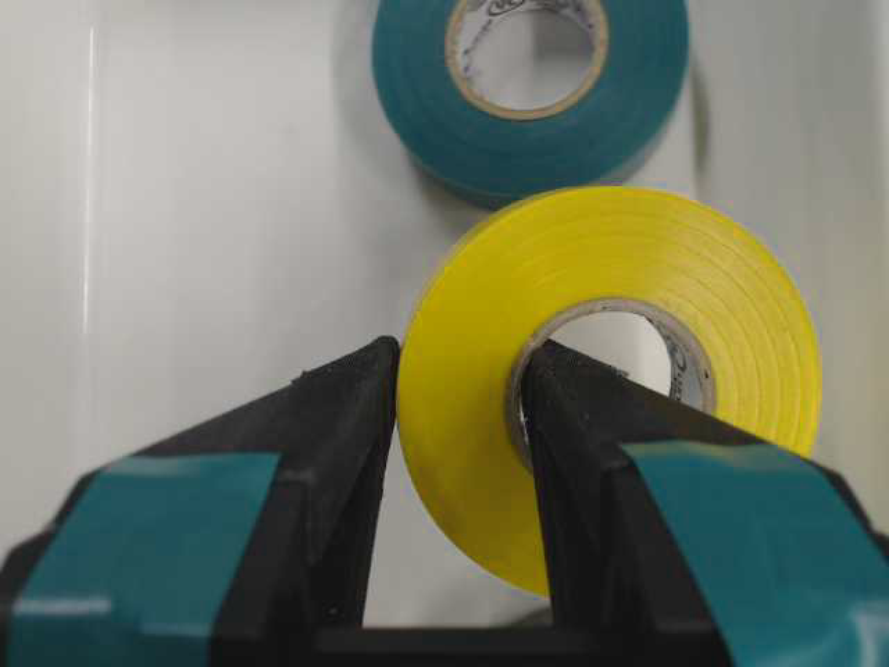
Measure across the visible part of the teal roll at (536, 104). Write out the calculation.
Actual size ≈ 6.5 cm
Edge pixels: (382, 104), (674, 104)
Size in pixels = 674 - 382 = 292 px
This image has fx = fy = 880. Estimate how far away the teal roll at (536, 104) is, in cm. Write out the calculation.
Distance = focal length · actual size / size in pixels = 880 · 6.5 / 292 = 19.6 cm
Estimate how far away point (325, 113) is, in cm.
22.5
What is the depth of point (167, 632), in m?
0.068
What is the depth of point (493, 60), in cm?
20.2
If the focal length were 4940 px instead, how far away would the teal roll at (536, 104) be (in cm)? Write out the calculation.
Distance = focal length · actual size / size in pixels = 4940 · 6.5 / 292 = 110.0 cm
